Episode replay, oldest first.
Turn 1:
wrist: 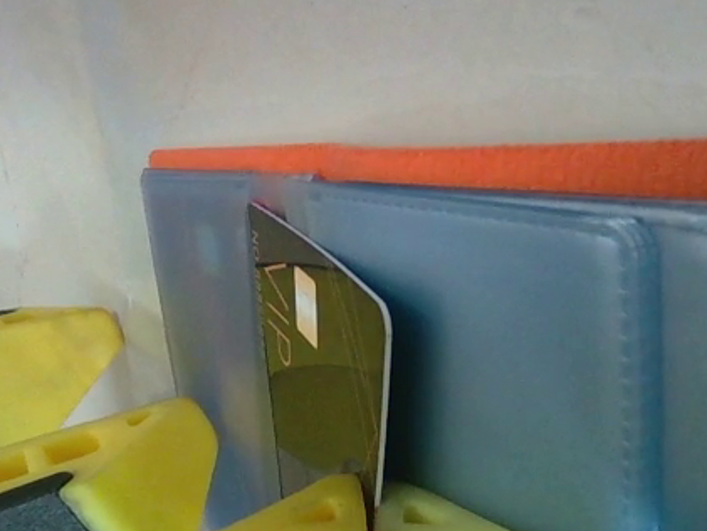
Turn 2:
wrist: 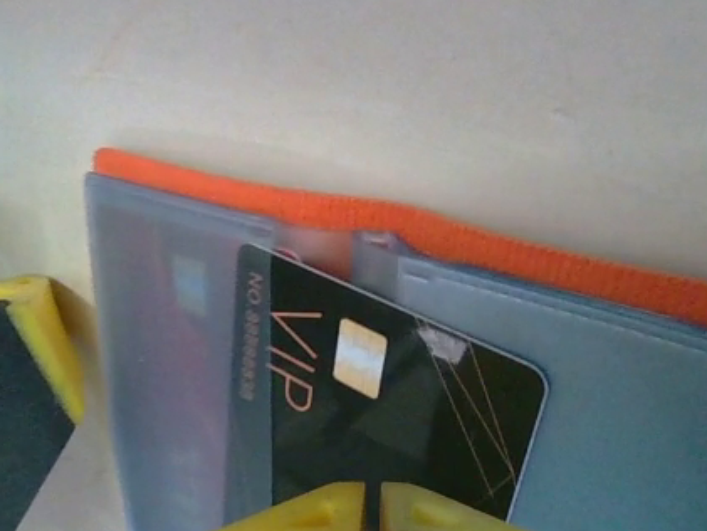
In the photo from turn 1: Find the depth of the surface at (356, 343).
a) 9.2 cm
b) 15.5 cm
a) 9.2 cm
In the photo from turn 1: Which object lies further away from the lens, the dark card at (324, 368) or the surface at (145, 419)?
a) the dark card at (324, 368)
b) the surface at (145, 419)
b) the surface at (145, 419)
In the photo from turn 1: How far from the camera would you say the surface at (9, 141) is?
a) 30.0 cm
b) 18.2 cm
a) 30.0 cm
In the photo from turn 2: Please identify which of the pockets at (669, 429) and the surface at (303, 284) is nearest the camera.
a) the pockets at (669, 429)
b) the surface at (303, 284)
a) the pockets at (669, 429)
